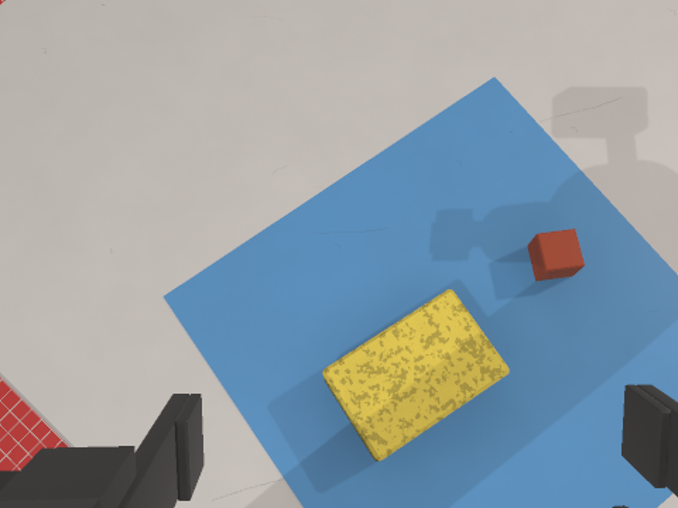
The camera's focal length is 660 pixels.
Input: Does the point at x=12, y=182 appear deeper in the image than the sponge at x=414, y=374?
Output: yes
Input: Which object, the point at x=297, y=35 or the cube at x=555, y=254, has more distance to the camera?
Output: the point at x=297, y=35
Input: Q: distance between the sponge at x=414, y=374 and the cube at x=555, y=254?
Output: 10.9 centimetres
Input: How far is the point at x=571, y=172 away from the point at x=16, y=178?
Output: 35.3 centimetres
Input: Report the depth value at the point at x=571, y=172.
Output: 42.1 centimetres
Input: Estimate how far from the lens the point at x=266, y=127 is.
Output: 43.4 centimetres
